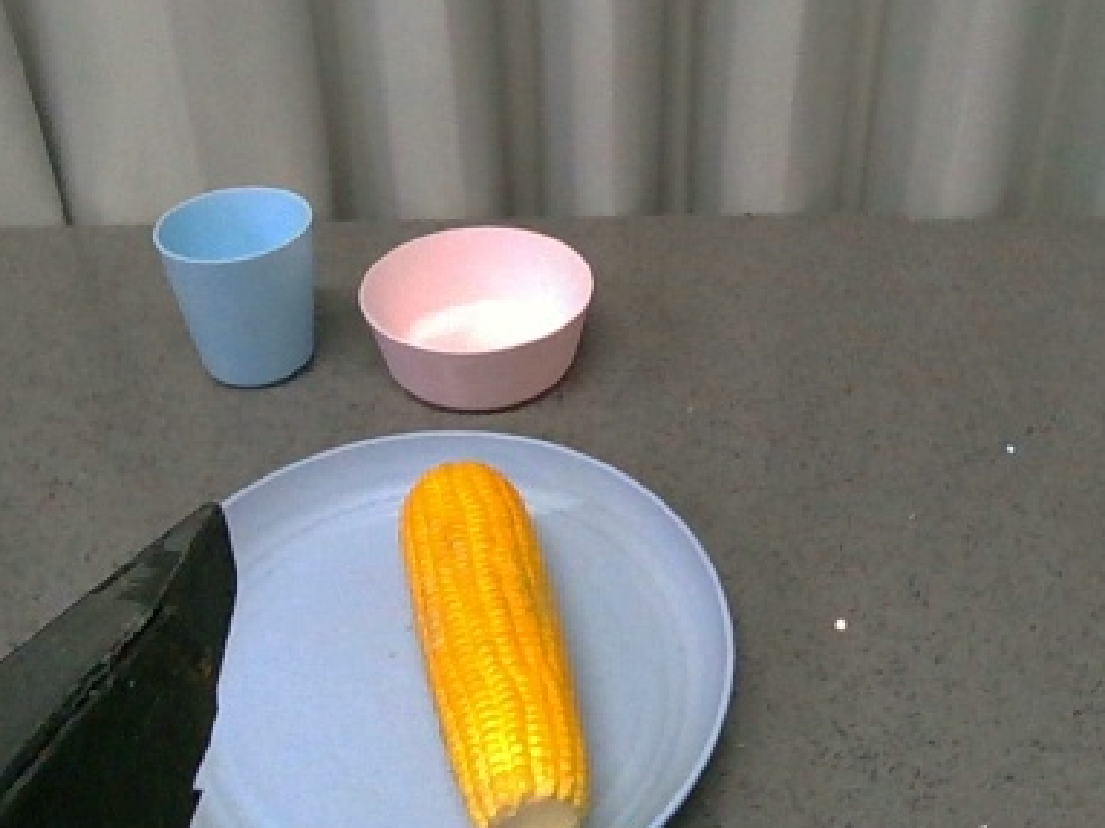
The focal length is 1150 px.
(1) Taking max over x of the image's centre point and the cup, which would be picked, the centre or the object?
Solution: the centre
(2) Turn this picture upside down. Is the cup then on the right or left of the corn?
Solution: right
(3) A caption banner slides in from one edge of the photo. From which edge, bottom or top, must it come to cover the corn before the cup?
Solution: bottom
